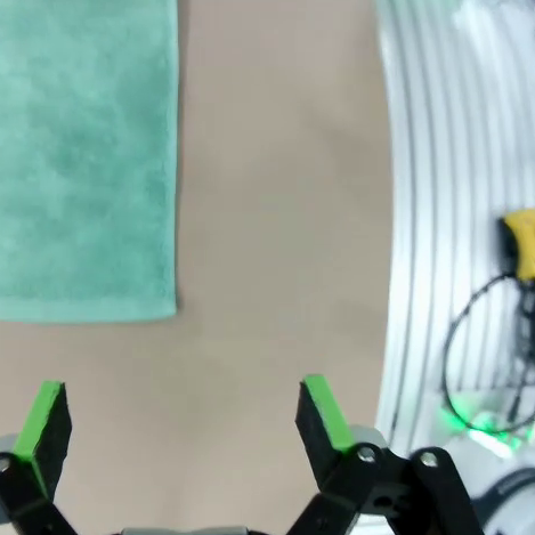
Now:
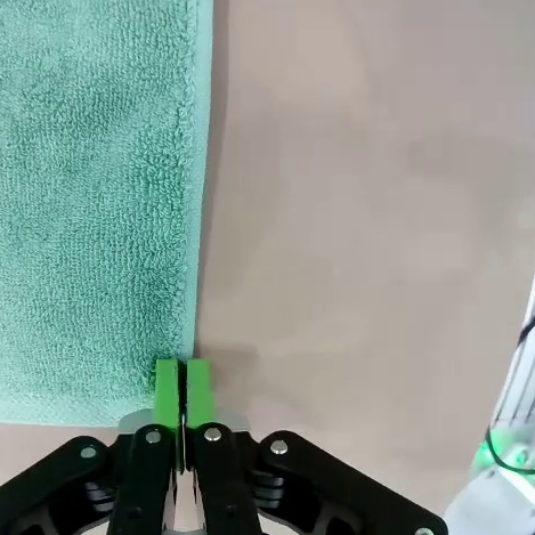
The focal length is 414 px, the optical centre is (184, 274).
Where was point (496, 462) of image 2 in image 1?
[466, 427]
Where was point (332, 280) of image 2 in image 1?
[247, 230]
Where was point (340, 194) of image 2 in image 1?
[246, 187]
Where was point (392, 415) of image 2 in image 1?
[301, 314]
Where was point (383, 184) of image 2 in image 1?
[270, 180]
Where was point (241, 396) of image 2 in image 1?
[205, 296]
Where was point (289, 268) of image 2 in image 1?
[223, 224]
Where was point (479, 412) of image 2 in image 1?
[372, 319]
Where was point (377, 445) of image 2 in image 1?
[295, 336]
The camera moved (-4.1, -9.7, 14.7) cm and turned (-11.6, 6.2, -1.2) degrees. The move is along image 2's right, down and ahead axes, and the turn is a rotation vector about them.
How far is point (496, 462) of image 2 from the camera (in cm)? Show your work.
Match in image 1: (466, 427)
Lens distortion: too large to triangulate
Depth by eye ~ 32.4 cm
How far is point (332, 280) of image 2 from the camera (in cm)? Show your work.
Match in image 1: (247, 230)
Lens distortion: too large to triangulate
Depth by eye ~ 15.2 cm
